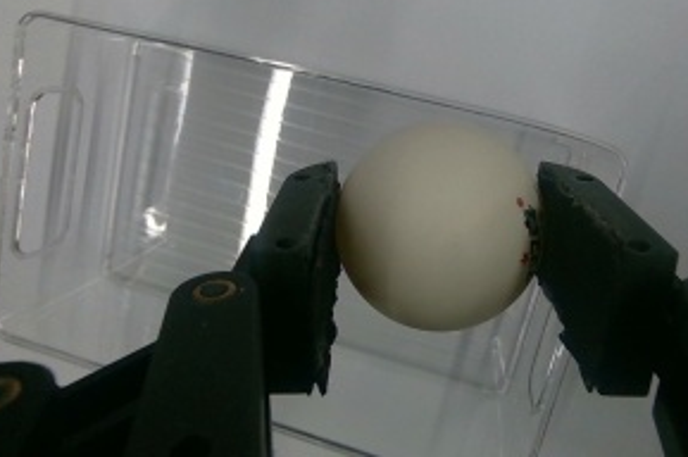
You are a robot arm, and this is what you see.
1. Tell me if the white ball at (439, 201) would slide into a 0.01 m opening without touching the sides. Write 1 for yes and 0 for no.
0
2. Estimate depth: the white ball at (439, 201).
78 mm.
